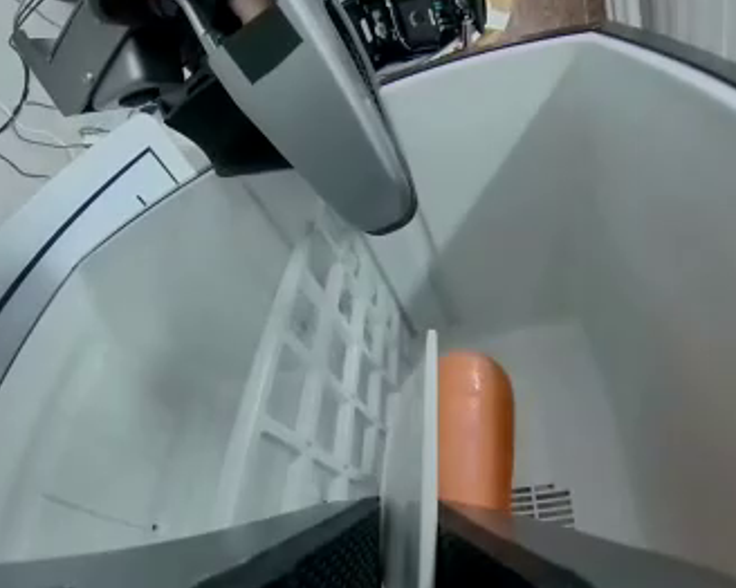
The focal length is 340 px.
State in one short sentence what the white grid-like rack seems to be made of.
The white rack seems to be made of plastic.

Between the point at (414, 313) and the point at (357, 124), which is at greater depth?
the point at (414, 313)

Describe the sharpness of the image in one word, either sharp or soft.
Soft

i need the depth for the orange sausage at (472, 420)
120 millimeters

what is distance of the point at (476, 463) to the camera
113 millimeters

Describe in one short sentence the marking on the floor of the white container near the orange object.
There is a patch of dark parallel slots on the pale floor.

